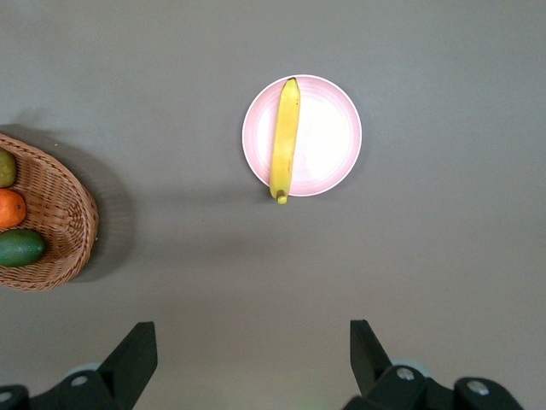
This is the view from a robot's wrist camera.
> Guess how far the surface at (297, 37) is from the lens. [millimeters] Return JSON.
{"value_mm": 539}
> Estimate depth: the banana. [millimeters] Return JSON.
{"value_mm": 529}
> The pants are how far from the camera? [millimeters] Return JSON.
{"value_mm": null}
> Locate a pink plate with one point. Return JSON.
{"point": [328, 141]}
> Need depth of the surface at (72, 376) from the camera. [millimeters] Return JSON.
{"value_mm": 105}
